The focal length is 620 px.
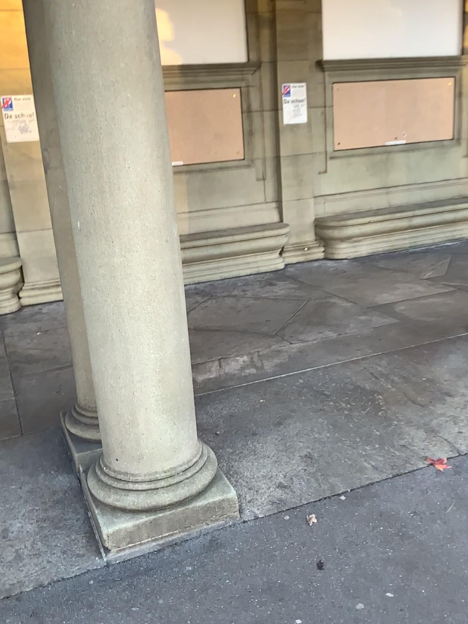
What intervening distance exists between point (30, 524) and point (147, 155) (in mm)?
1630

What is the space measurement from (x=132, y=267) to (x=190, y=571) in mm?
1155

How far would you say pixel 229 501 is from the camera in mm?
2614

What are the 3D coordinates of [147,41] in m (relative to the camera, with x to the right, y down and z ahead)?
(-0.31, -0.95, 2.16)

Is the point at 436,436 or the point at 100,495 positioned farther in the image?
the point at 436,436

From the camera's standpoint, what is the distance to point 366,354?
168 inches

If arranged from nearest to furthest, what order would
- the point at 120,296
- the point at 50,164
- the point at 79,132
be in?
the point at 79,132
the point at 120,296
the point at 50,164

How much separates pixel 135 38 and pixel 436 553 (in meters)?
2.16

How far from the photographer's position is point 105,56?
2.09 metres

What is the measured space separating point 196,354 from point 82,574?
7.37ft

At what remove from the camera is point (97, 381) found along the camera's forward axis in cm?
252

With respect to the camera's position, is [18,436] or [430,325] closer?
[18,436]

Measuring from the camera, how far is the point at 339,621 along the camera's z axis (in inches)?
81.4

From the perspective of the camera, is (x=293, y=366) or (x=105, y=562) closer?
(x=105, y=562)

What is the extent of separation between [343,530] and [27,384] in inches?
96.7

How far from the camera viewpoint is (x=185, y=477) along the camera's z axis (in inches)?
102

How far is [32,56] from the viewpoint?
2.26 metres

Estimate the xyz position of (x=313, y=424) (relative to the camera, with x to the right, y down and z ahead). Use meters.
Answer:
(0.43, 0.61, 3.37)

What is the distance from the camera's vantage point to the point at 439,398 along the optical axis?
3.58 m

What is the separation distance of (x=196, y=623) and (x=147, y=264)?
126 centimetres

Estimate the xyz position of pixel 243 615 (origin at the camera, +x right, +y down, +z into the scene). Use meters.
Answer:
(0.03, 1.02, 2.11)

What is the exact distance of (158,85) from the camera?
87.1 inches

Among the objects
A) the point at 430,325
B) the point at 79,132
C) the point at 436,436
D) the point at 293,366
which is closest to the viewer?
the point at 79,132
